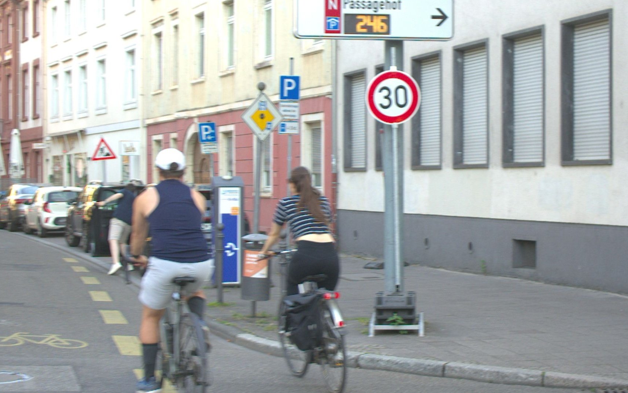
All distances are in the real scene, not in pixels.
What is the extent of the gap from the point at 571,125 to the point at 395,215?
6.92 meters

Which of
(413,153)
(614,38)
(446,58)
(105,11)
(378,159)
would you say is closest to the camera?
(614,38)

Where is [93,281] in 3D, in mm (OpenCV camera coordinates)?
(-3630, 1388, 20710)

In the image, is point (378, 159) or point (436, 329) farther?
point (378, 159)

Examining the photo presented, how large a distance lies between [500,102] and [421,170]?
320 centimetres

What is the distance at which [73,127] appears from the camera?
55.2 m

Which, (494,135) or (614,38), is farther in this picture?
(494,135)

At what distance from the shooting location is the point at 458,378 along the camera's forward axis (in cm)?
1103

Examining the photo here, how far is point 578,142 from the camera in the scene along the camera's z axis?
705 inches

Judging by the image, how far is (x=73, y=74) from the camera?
55235 mm

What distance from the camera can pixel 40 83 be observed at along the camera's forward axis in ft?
204

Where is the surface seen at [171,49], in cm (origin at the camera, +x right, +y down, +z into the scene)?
(-484, -494, 4279)

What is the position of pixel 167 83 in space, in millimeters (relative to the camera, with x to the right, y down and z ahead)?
(-4978, -3800, 42788)

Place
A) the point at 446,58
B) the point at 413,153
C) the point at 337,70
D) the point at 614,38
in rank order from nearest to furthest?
1. the point at 614,38
2. the point at 446,58
3. the point at 413,153
4. the point at 337,70

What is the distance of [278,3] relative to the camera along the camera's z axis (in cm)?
3214

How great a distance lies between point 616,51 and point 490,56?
391cm

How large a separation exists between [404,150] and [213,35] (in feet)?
48.1

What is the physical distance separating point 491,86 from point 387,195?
15.7 ft

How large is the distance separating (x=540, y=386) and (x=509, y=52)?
9.96 metres

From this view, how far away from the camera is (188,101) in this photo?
40206 millimetres

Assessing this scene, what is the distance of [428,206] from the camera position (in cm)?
2275

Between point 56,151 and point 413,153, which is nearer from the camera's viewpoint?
point 413,153

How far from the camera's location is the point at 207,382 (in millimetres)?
7413
